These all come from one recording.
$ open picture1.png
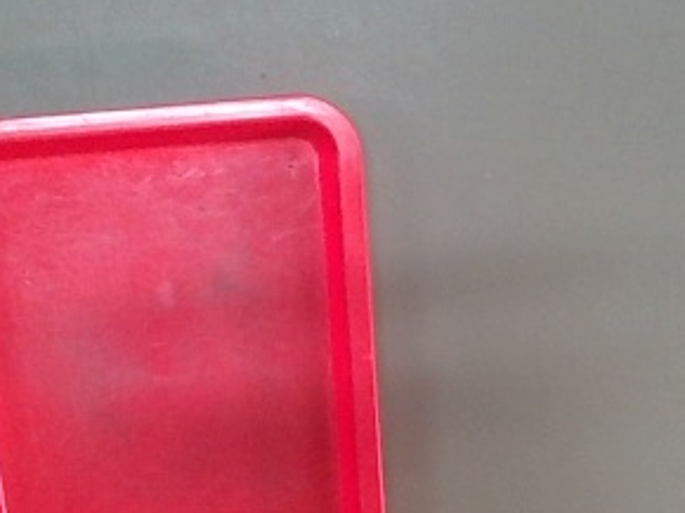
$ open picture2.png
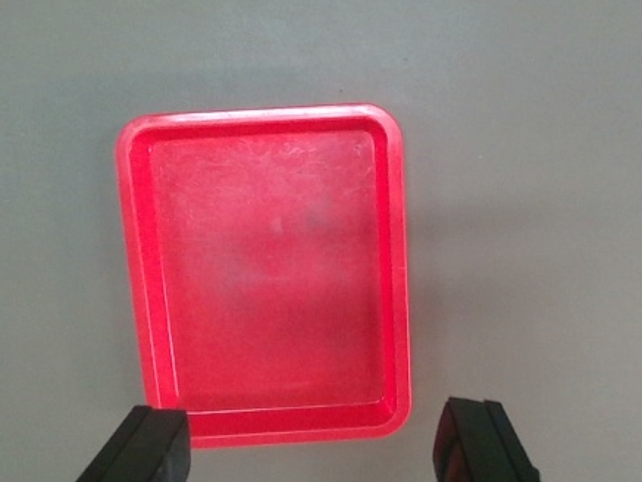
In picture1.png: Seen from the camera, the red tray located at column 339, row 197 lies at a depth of 54 cm.
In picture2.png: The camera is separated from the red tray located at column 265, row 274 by 58 cm.
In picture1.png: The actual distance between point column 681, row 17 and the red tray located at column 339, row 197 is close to 23 cm.
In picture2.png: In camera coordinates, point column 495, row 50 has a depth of 53 cm.
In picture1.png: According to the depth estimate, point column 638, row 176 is 58 cm from the camera.
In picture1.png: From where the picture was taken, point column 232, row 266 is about 56 cm away.
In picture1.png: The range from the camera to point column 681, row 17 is 57 cm.
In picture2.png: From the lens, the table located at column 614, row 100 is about 53 cm away.
